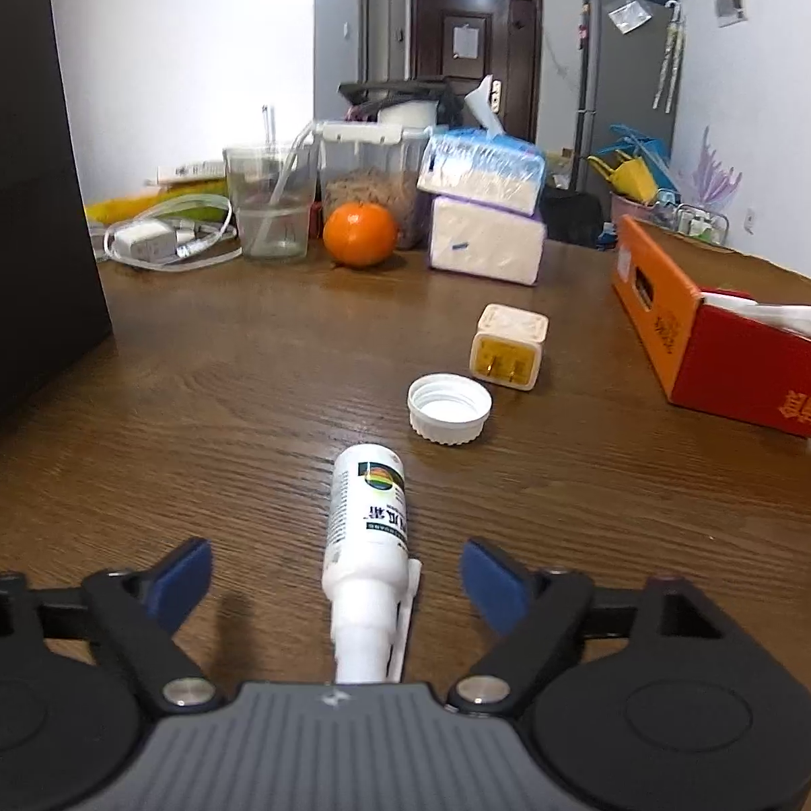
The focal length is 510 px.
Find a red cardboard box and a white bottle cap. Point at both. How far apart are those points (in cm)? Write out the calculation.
Red cardboard box: pixel (723, 363), depth ≈ 23.4 cm
White bottle cap: pixel (447, 405), depth ≈ 24.1 cm
Gap across the image ≈ 17.9 cm
Depth gap = 24.1 - 23.4 = 0.7 cm
Total distance = √(gap across the image² + depth gap²) = √(17.9² + 0.7²) = 17.9 cm
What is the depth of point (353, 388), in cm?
27.7
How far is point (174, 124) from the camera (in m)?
2.506
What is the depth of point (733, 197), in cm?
139.5
